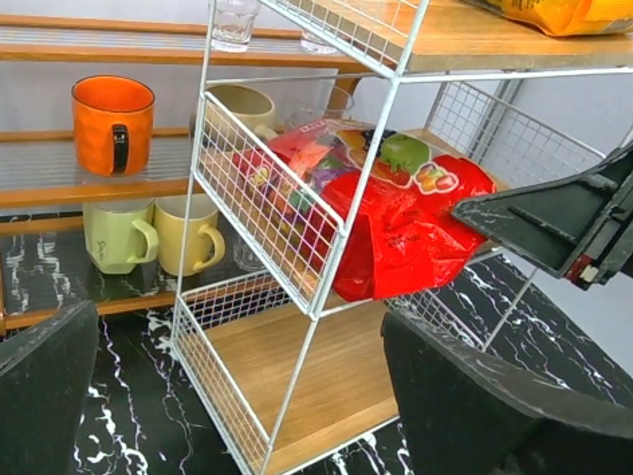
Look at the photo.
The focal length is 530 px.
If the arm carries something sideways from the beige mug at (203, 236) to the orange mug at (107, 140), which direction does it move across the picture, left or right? Left
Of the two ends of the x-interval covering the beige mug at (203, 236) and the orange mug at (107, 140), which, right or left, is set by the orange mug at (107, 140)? Left
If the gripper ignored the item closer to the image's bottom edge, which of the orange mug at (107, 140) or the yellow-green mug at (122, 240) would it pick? The orange mug
